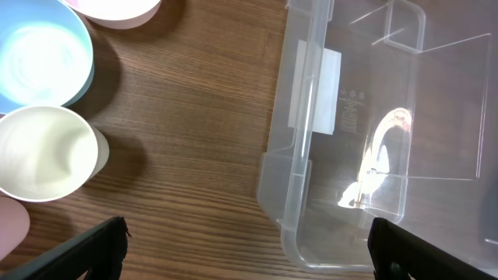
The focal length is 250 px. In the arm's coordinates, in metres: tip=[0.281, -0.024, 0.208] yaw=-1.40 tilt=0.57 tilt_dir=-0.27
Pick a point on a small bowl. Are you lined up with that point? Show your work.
Small bowl: at (45, 42)
Spot straight below the gripper: (200, 177)
Error right in the picture ≈ -0.168 m
Error up in the picture ≈ 0.148 m
Picture right, in the arm's axes = (cos(yaw), sin(yaw)) = (cos(-1.40), sin(-1.40)) = (0.170, -0.985)
Picture up, in the arm's axes = (-sin(yaw), cos(yaw)) = (0.985, 0.170)
Move = error right × picture right + error up × picture up = -0.168 × (0.170, -0.985) + 0.148 × (0.985, 0.170) = (0.117, 0.191) m
New position = tip + move = (0.281, -0.024) + (0.117, 0.191) = (0.398, 0.167) m
Distance to move = √(0.117² + 0.191²) = 0.224 m
Lined up (within 0.02 m)? 0.224 ≥ 0.02, so no
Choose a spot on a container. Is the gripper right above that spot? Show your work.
Container: at (383, 152)
Spot straight below the gripper: (200, 177)
Error right in the picture ≈ 0.274 m
Error up in the picture ≈ 0.035 m
Picture right, in the arm's axes = (cos(yaw), sin(yaw)) = (cos(-1.40), sin(-1.40)) = (0.170, -0.985)
Picture up, in the arm's axes = (-sin(yaw), cos(yaw)) = (0.985, 0.170)
Move = error right × picture right + error up × picture up = 0.274 × (0.170, -0.985) + 0.035 × (0.985, 0.170) = (0.081, -0.264) m
New position = tip + move = (0.281, -0.024) + (0.081, -0.264) = (0.362, -0.288) m
Distance to move = √(0.081² + (-0.264)²) = 0.276 m
Lined up (within 0.02 m)? 0.276 ≥ 0.02, so no
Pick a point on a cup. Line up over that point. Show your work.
Cup: at (54, 148)
Spot straight below the gripper: (200, 177)
Error right in the picture ≈ -0.153 m
Error up in the picture ≈ 0.033 m
Picture right, in the arm's axes = (cos(yaw), sin(yaw)) = (cos(-1.40), sin(-1.40)) = (0.170, -0.985)
Picture up, in the arm's axes = (-sin(yaw), cos(yaw)) = (0.985, 0.170)
Move = error right × picture right + error up × picture up = -0.153 × (0.170, -0.985) + 0.033 × (0.985, 0.170) = (0.006, 0.156) m
New position = tip + move = (0.281, -0.024) + (0.006, 0.156) = (0.287, 0.132) m
Distance to move = √(0.006² + 0.156²) = 0.156 m
Lined up to begin with (within 0.02 m)? 0.156 ≥ 0.02, so no
